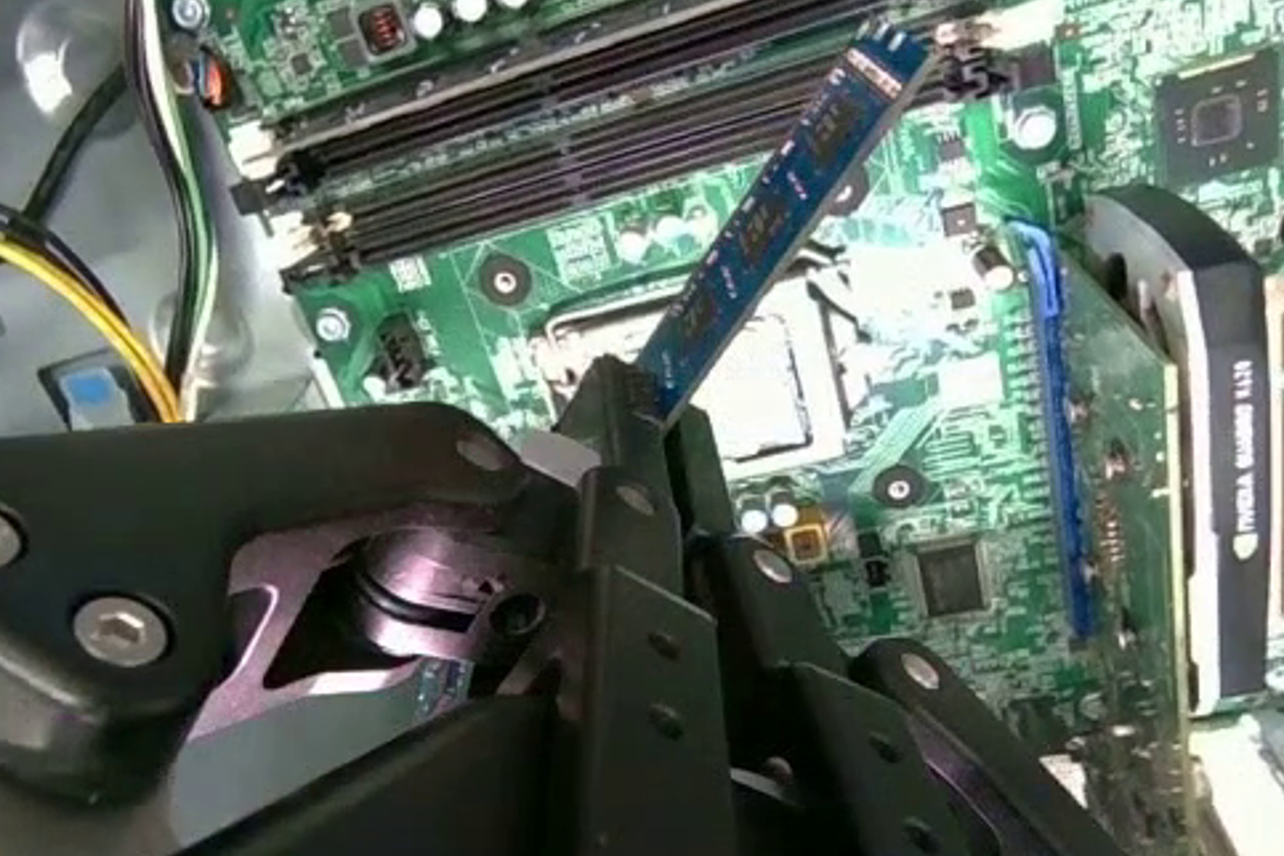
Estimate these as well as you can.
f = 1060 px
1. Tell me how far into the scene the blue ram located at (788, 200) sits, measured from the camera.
6.0 inches
